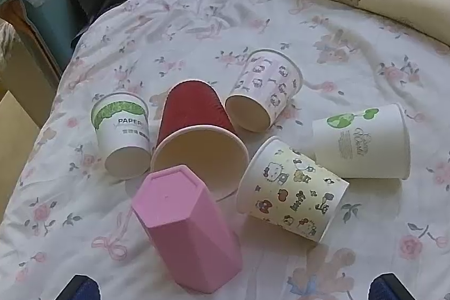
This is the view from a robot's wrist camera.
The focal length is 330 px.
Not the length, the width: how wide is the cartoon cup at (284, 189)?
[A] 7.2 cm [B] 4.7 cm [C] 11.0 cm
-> A
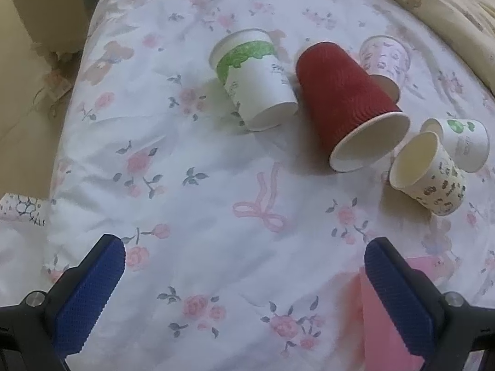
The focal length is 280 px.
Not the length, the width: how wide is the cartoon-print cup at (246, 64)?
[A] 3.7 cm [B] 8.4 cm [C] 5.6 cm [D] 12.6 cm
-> C
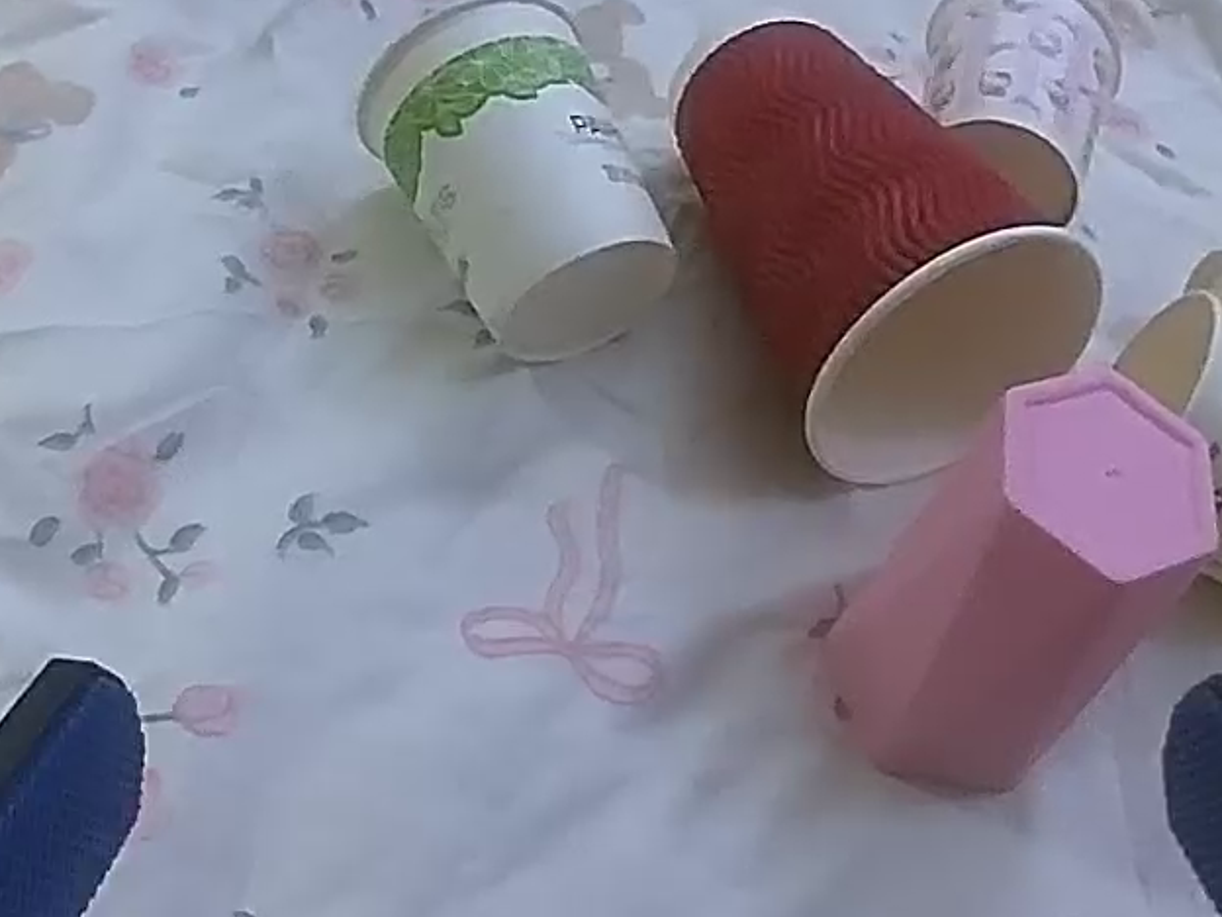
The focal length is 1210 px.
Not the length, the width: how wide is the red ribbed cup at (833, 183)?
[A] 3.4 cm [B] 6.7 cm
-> B
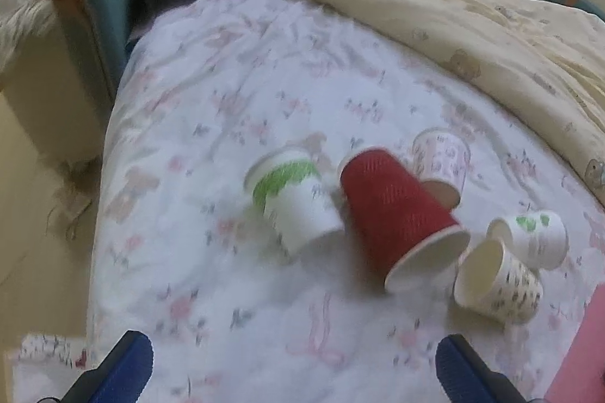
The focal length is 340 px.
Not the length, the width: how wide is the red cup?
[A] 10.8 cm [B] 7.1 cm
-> B
